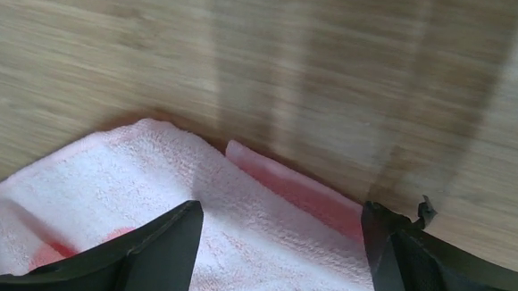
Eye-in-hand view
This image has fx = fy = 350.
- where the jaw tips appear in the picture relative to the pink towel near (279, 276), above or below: above
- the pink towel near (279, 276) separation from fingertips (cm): 7.1
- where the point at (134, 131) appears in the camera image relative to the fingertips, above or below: above
